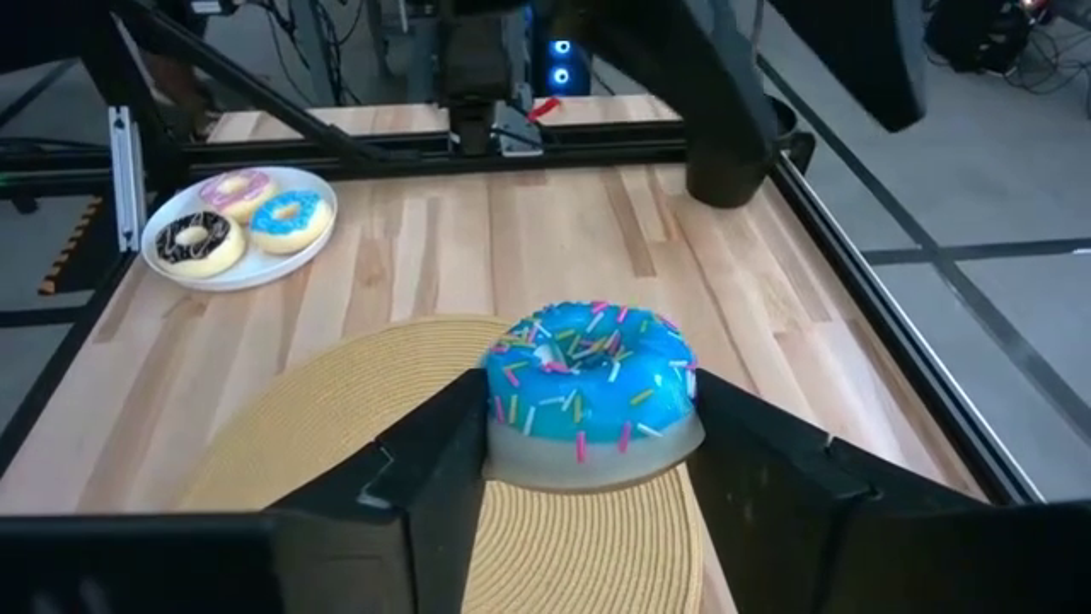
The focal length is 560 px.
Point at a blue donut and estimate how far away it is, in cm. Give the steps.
Position in the image: (304, 198)
Endpoints: (256, 213), (314, 213)
Size in pixels = 314 - 256 = 58 px
Real size ≈ 6.2 cm
Depth = focal length · real size / size in pixels = 560 · 6.2 / 58 = 59.9 cm
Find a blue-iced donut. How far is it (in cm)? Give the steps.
Position in the image: (616, 359)
Endpoints: (491, 399), (694, 389)
Size in pixels = √((694 - 491)² + (399 - 389)²) = 203 px
Real size ≈ 3.4 cm
Depth = focal length · real size / size in pixels = 560 · 3.4 / 203 = 9.4 cm
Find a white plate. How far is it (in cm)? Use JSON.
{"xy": [259, 266], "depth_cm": 55.2}
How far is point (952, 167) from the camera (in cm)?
229.8
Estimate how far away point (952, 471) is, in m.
0.42
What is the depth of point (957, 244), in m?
1.93
